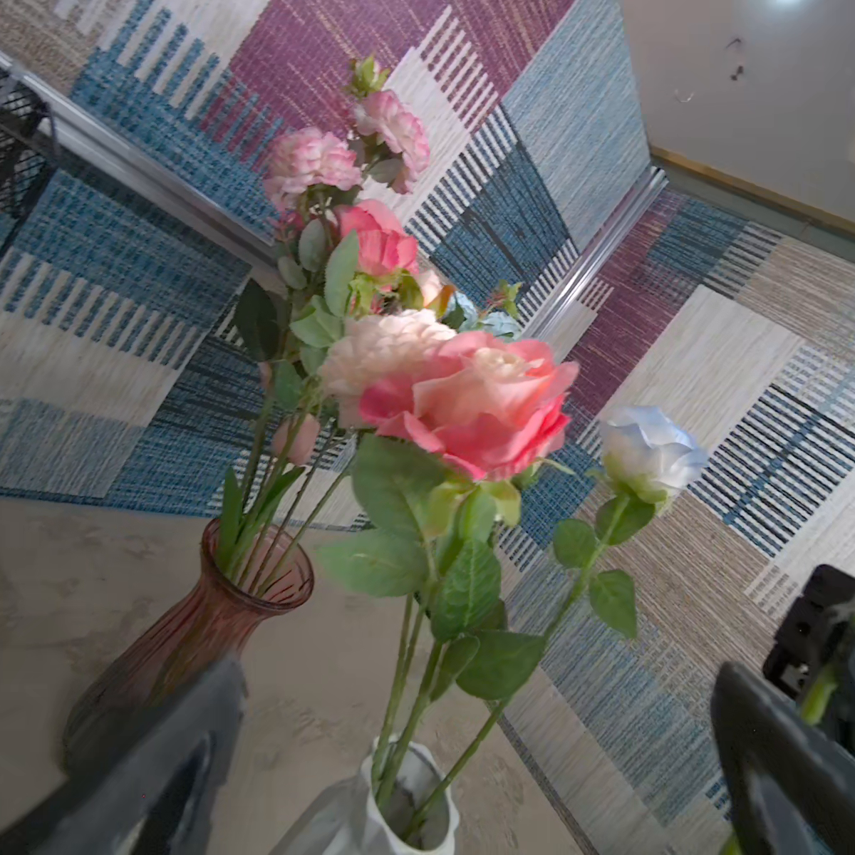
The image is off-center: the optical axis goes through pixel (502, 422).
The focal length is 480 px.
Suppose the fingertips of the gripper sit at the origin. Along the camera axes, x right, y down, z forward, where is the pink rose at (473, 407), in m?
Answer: (-0.001, -0.053, 0.075)
